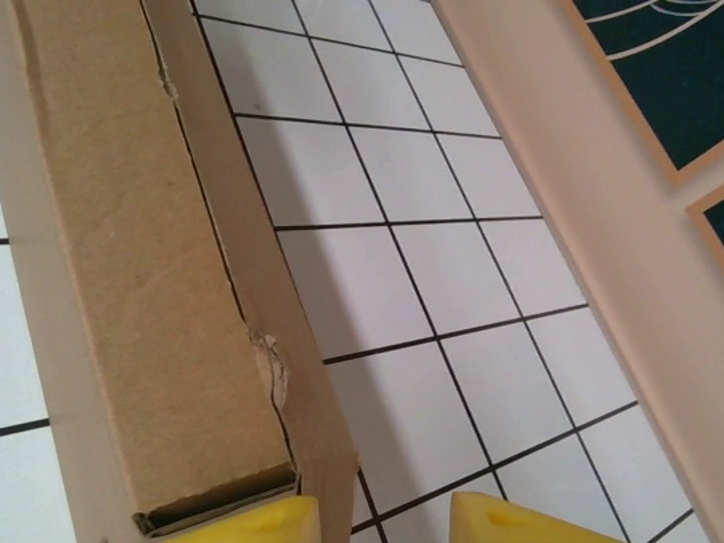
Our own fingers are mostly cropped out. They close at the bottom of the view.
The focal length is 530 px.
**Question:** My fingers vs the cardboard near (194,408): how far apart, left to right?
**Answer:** left by 43 millimetres

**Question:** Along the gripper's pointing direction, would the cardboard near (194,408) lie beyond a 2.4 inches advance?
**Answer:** no

